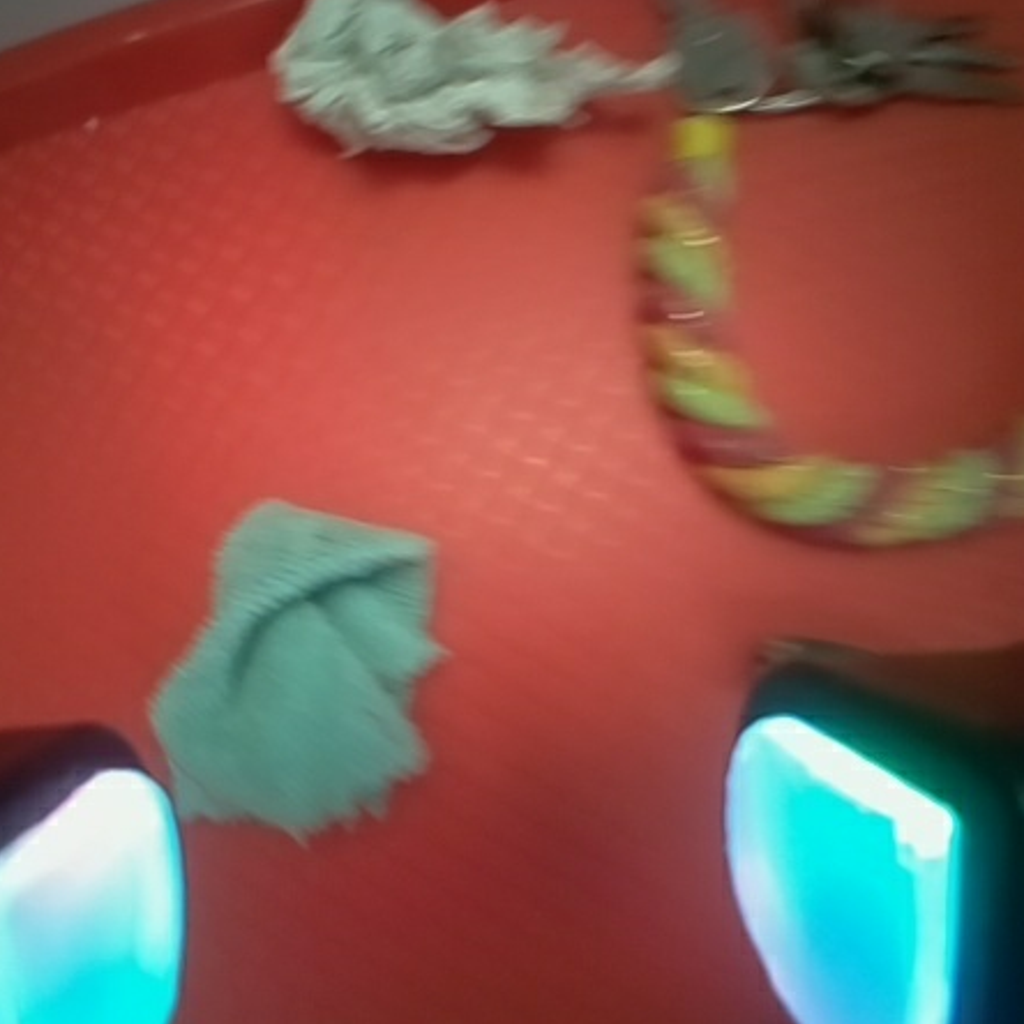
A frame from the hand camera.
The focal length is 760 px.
Q1. From this photo, how wide is the blue cloth?
(1) 3.4 cm
(2) 5.0 cm
(3) 2.3 cm
(4) 1.6 cm
A1. 2

Q2. Give me the depth of the blue cloth.
(1) 54.2 cm
(2) 15.3 cm
(3) 28.8 cm
(4) 102.3 cm
A2. 2

Q3. Estimate, in the real 3D scene, the distance from the blue cloth @ column 305, row 669 to the white paper wad @ column 423, row 70.
(1) 7.5 cm
(2) 13.0 cm
A3. 2

